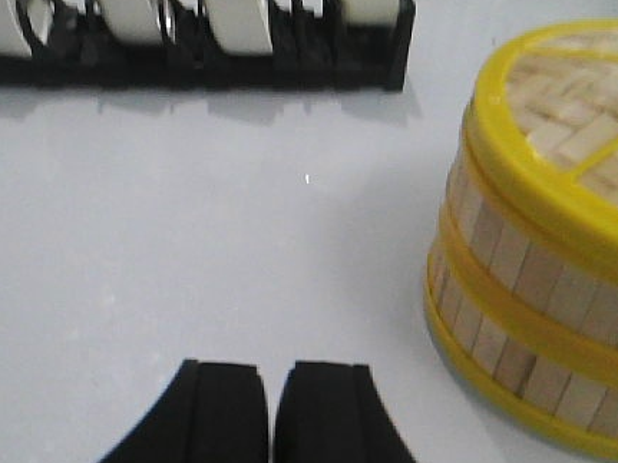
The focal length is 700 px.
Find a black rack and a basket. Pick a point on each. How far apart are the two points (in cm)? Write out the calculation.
Black rack: pixel (319, 52), depth ≈ 66.2 cm
Basket: pixel (580, 273), depth ≈ 32.3 cm
Offset in the image plane ≈ 22.2 cm
Depth offset = 66.2 - 32.3 = 33.9 cm
Total distance = √(offset in the image plane² + depth offset²) = √(22.2² + 33.9²) = 40.5 cm
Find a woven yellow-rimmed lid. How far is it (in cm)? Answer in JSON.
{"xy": [598, 119], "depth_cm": 34.2}
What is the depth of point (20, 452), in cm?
36.8
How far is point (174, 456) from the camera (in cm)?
8.8
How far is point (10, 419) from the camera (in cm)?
38.2
